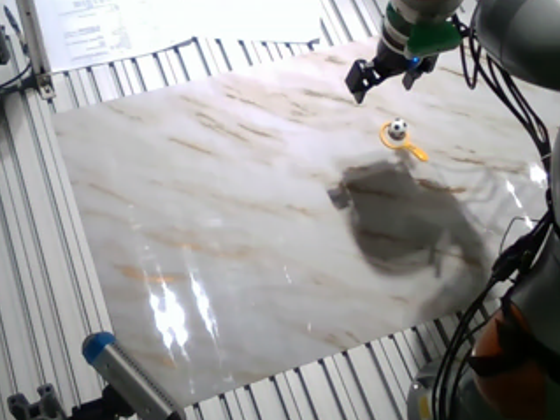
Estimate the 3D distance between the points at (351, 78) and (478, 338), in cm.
47.9
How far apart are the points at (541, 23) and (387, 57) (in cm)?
39.7
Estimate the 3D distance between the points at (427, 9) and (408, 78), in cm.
26.6
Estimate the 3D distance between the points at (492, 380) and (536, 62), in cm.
38.5
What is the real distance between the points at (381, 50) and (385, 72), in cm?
4.9
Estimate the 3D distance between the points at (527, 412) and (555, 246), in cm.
22.4
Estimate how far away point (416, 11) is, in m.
1.087
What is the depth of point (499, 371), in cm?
95.6
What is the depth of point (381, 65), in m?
1.240
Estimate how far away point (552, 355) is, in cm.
91.2
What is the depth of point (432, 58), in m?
1.274
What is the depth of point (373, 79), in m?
1.269
